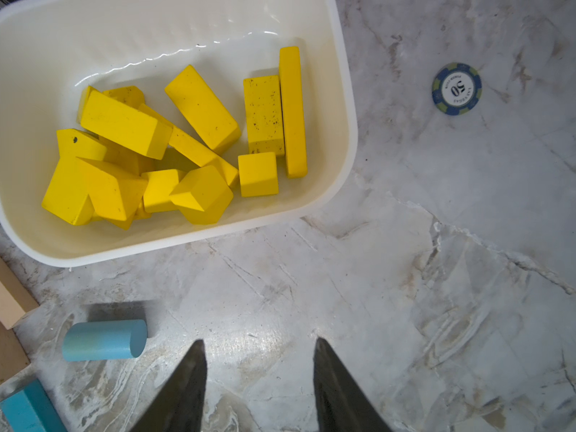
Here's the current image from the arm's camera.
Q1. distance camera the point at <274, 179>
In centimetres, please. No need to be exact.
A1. roughly 19 centimeters

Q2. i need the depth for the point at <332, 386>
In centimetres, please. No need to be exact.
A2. roughly 7 centimeters

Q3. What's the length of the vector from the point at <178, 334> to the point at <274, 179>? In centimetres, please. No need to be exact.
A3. roughly 17 centimeters

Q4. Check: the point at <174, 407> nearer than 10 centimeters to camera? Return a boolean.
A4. true

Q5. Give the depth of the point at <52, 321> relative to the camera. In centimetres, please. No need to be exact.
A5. roughly 21 centimeters

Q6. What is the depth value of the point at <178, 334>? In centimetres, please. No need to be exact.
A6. roughly 22 centimeters

